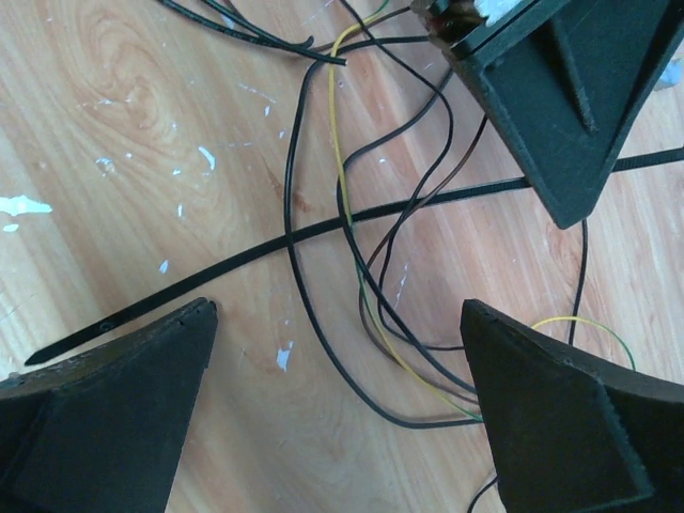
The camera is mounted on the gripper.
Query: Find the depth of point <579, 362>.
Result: Close to 3.5 inches.
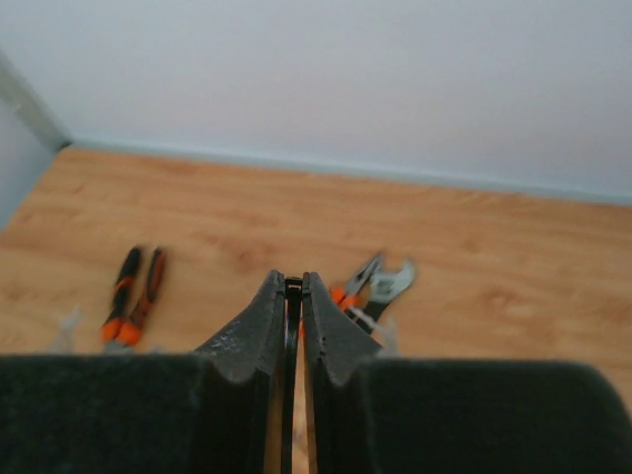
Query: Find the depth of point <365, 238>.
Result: Close to 22.1 inches.
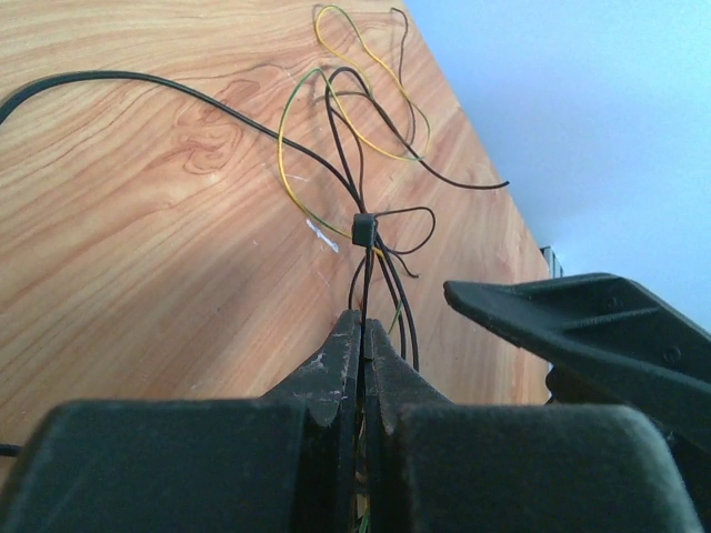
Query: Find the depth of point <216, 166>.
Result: Close to 7.5 inches.
